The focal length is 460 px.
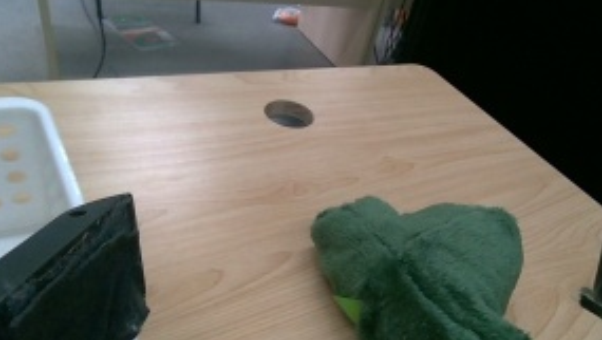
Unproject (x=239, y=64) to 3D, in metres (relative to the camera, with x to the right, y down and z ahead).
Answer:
(-0.252, -0.435, 1.949)

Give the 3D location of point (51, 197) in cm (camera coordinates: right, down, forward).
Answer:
(-14.1, 1.6, 26.5)

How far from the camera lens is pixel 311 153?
413 millimetres

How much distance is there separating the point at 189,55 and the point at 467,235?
5.924ft

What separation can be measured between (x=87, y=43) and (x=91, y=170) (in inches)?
64.48

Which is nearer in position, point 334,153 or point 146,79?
point 334,153

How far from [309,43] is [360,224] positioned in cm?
207.8

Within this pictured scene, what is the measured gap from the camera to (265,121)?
438mm

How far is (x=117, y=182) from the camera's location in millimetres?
334

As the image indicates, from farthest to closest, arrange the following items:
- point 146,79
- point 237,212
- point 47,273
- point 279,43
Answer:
point 279,43
point 146,79
point 237,212
point 47,273

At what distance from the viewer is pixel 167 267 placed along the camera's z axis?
28.5 centimetres

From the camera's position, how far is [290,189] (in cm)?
36.7

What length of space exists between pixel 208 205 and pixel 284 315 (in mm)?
104

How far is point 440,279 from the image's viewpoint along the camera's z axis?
0.23 meters

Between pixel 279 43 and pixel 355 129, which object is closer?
pixel 355 129

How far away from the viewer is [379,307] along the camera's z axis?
0.24 metres

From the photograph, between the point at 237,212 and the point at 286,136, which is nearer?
the point at 237,212

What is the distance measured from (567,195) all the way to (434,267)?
293 millimetres

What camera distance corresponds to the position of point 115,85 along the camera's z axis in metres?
0.43

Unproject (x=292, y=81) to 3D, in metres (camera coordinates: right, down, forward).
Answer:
(-0.009, -0.096, 0.512)

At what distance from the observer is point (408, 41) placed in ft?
4.90

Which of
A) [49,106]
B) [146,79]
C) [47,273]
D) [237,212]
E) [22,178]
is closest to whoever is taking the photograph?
[47,273]

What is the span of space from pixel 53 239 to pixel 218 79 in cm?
42.6
